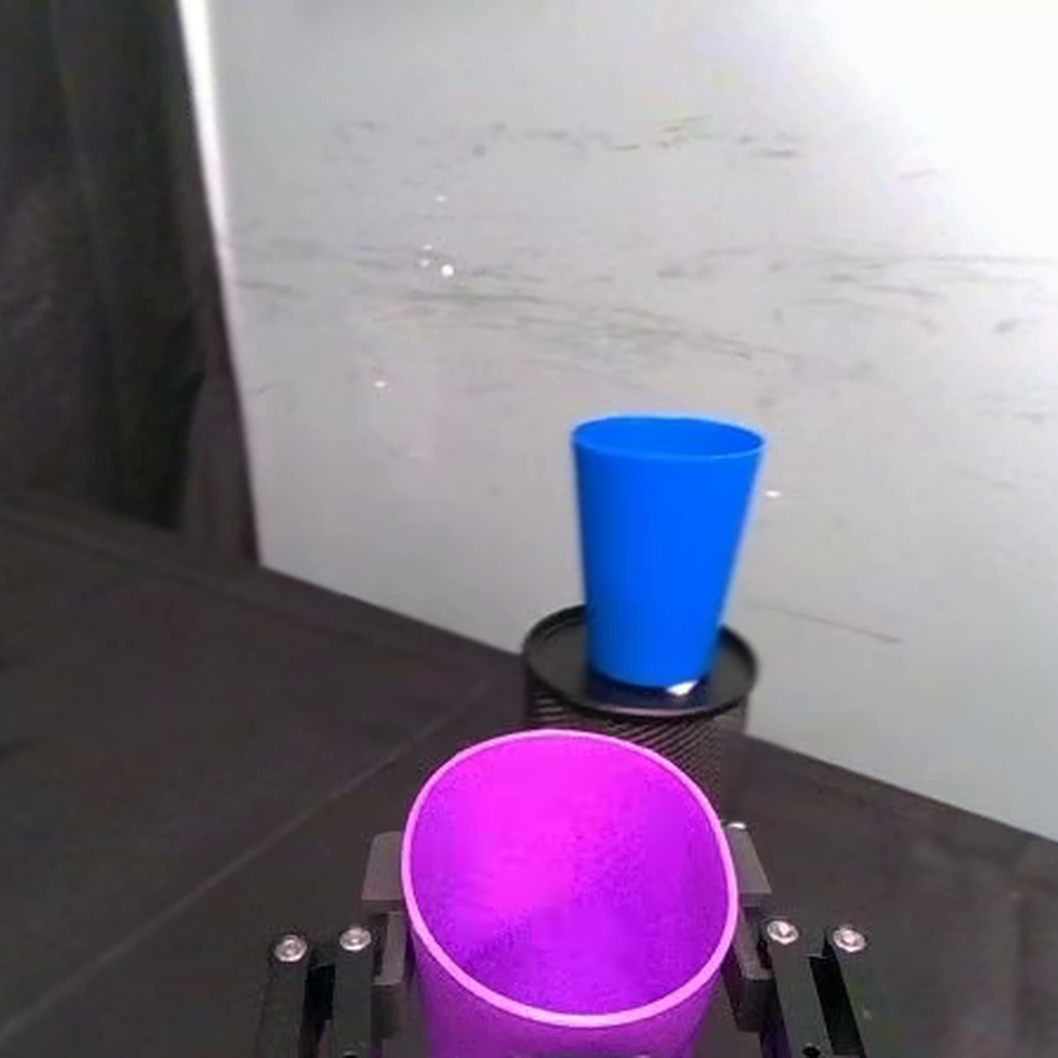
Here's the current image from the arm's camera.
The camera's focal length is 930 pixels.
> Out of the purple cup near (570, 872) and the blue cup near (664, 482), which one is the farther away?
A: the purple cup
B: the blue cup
B
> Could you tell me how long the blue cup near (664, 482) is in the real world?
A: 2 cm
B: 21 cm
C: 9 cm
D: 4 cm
C
